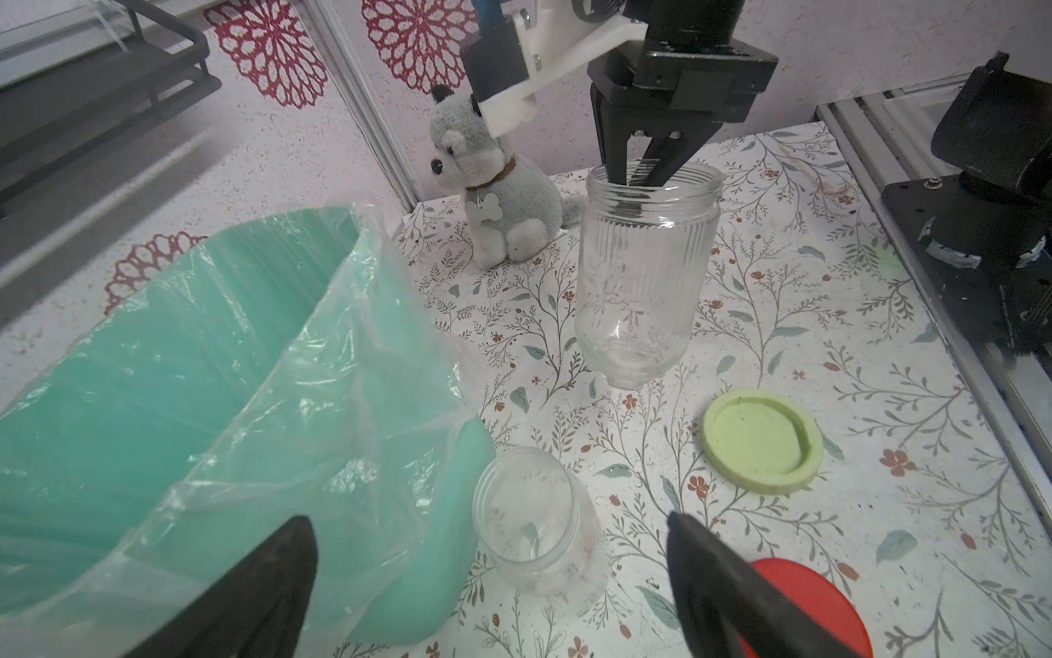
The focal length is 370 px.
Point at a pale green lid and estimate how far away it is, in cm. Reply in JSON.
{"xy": [761, 437], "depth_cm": 30.2}
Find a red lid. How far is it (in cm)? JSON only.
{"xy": [805, 588], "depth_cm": 22.3}
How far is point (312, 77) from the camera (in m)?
0.651
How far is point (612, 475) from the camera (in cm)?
33.1
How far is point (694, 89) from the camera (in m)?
0.176
